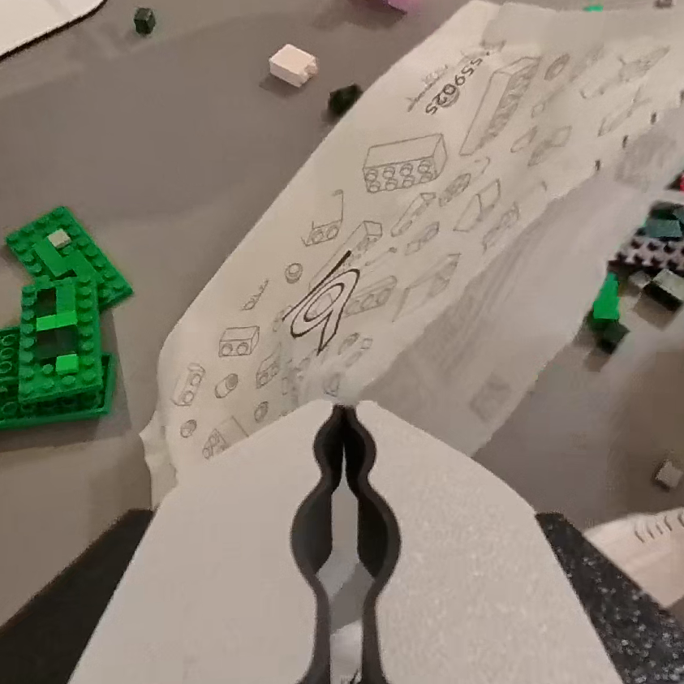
- What's nearer the camera in this picture, pixel (402, 201) or pixel (672, 239)?
- pixel (402, 201)
- Pick the farther one: pixel (654, 130) or pixel (135, 126).
- pixel (135, 126)
- Tell me the distance from the viewpoint to pixel (70, 114). [inches]
- roughly 14.6 in
- Measure how much further back pixel (362, 6) is relative to pixel (198, 614). [inches]
- roughly 13.2 in
